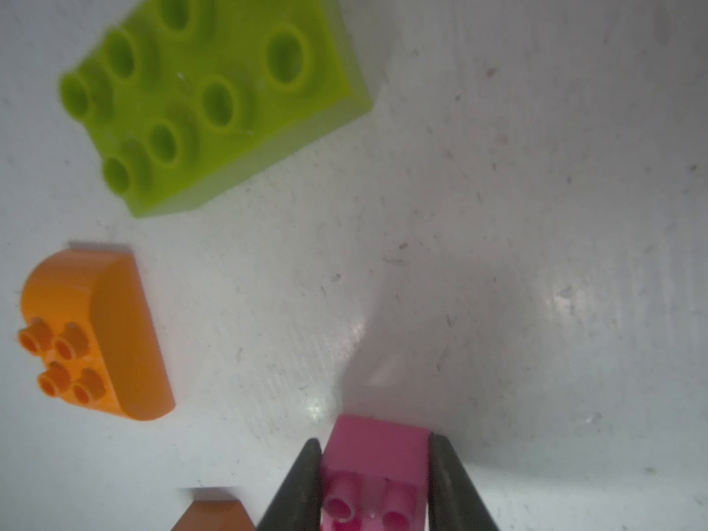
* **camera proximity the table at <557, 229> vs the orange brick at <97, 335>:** table
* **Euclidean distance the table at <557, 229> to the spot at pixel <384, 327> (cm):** 4.8
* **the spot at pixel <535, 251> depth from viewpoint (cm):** 6.9
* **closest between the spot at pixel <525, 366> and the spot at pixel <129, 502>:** spot at pixel <525, 366>
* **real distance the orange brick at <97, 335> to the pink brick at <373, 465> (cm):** 9.3
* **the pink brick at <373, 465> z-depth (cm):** 7.8
